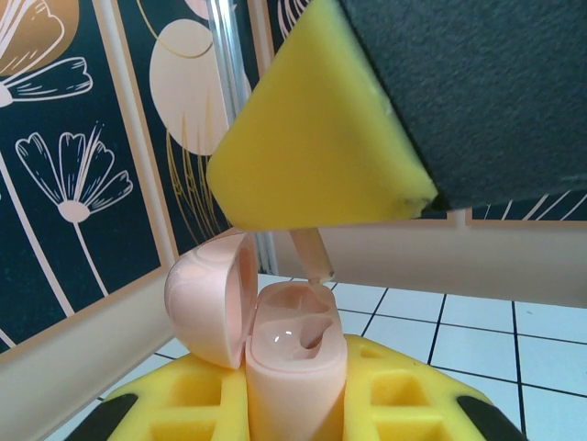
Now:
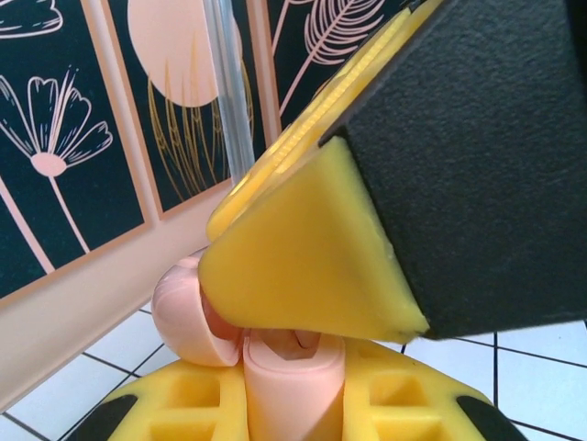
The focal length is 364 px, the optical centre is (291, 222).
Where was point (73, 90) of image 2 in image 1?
[99, 143]
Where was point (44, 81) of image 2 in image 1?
[73, 136]
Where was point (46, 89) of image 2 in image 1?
[75, 143]
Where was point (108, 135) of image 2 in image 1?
[129, 183]
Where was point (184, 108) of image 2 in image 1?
[200, 157]
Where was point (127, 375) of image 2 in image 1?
hidden
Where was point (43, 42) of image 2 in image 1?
[75, 102]
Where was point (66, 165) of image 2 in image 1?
[89, 212]
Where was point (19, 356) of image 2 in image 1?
[36, 400]
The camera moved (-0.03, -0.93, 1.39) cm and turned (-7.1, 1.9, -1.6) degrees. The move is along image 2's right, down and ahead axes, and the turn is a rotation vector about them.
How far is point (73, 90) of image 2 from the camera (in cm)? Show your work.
Match in image 1: (99, 143)
Lens distortion: small
With the camera's turn undone = (99, 143) rotated by (7.1, -1.9, 1.6) degrees = (79, 86)
Shift in x = 79 − 73 = 6 px, too small to triangulate
Depth by eye ≈ 48.5 cm
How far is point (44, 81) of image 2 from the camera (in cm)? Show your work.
Match in image 1: (73, 136)
Lens distortion: small
With the camera's turn undone = (73, 136) rotated by (7.1, -1.9, 1.6) degrees = (50, 78)
Shift in x = 50 − 44 = 6 px, too small to triangulate
Depth by eye ≈ 45.2 cm
